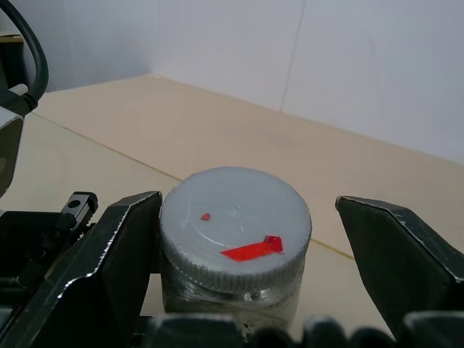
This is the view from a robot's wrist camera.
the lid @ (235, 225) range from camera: 0.08 m.
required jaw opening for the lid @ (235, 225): 0.04 m.
